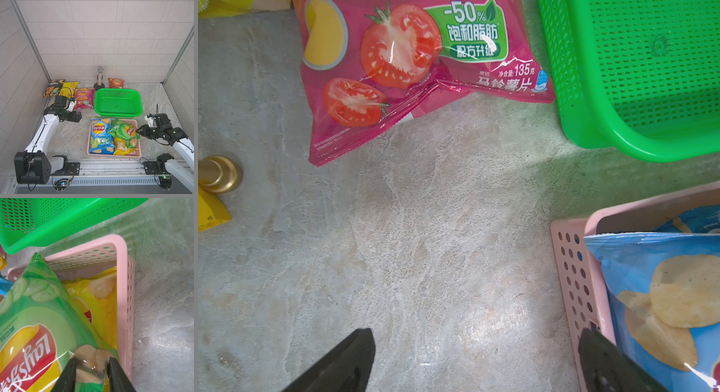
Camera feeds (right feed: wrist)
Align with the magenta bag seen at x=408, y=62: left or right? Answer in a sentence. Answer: The side of the gripper that the magenta bag seen at x=408, y=62 is on is the left.
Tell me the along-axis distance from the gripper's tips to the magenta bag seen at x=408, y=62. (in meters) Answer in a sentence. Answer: Measured along the approach axis, the fingertips are short of the magenta bag seen at x=408, y=62 by 0.111 meters.
